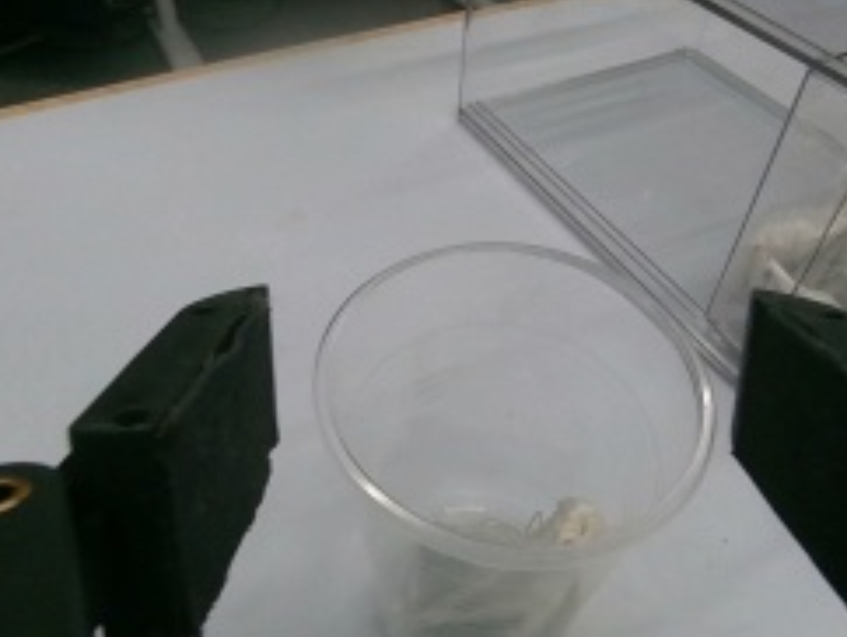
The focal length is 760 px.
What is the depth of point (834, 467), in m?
0.080
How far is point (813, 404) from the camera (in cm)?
8.4
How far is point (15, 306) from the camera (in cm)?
26.5
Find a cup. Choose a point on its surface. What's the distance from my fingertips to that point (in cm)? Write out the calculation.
Where the fingertips would meet: pixel (499, 348), depth ≈ 11.4 cm
Cup: pixel (512, 393), depth ≈ 17.9 cm
Ahead = object depth - fingertip depth = 17.9 - 11.4 = 6.5 cm
Right of the fingertips ≈ 0.9 cm
Down from the fingertips ≈ 1.5 cm
Straight-line distance = √(ahead² + right² + down²) = √(6.5² + 0.9² + 1.5²) = 6.7 cm
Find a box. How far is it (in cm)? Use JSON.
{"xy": [761, 47], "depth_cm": 20.2}
